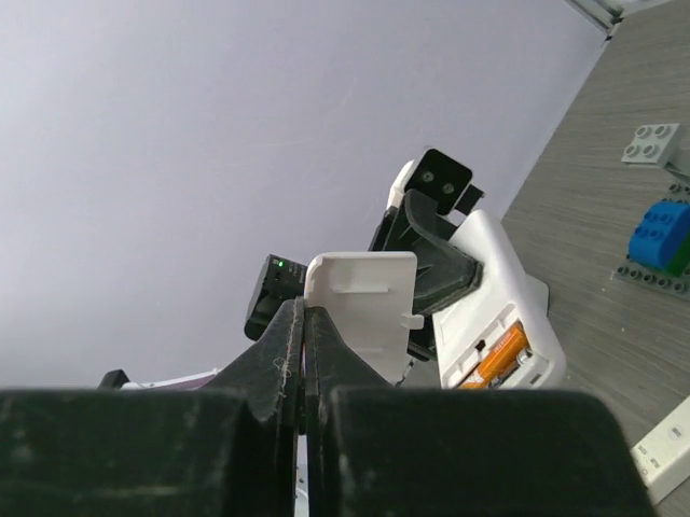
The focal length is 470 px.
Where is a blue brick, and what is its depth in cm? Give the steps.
Location: (671, 218)
Opposite edges: (639, 263), (682, 204)
Size in the image = sqrt((682 - 639)**2 + (263 - 204)**2) = 73 px
Real size ~ 6.2 cm
Distance = focal length * real size / size in the image = 470 * 6.2 / 73 = 39.9 cm
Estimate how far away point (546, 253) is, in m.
0.606
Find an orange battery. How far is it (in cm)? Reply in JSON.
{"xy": [499, 363], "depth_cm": 17.3}
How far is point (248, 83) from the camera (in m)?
0.689
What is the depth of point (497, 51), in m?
0.734
